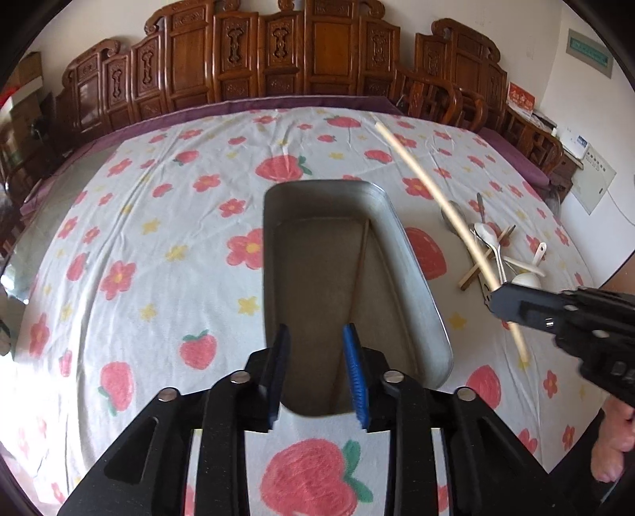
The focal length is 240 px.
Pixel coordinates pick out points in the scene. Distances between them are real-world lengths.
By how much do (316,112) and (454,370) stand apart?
0.58m

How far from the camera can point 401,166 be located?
0.37 metres

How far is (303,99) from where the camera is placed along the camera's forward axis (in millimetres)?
884

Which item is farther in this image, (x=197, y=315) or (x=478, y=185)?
(x=478, y=185)

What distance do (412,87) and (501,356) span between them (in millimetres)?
1082

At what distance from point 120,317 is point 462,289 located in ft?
1.20

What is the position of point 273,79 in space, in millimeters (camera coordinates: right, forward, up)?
(-209, 890, 905)

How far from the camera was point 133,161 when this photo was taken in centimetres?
37.3

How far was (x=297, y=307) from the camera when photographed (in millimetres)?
213

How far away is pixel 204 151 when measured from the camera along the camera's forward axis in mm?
375

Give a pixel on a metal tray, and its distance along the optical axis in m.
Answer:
[429,310], 0.166 m

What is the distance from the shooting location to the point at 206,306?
208 mm

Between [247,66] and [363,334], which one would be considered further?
[247,66]

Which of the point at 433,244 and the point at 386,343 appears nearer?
the point at 386,343

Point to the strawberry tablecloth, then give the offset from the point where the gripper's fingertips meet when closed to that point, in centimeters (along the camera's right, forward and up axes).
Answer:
[159, 238], offset (-19.2, 12.1, 7.3)

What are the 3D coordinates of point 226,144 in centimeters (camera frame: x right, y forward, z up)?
(-16.8, 38.9, 23.4)

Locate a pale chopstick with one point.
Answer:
(429,179)

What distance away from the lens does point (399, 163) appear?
37.4 cm

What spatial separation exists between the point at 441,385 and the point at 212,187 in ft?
1.14

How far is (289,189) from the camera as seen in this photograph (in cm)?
23.6
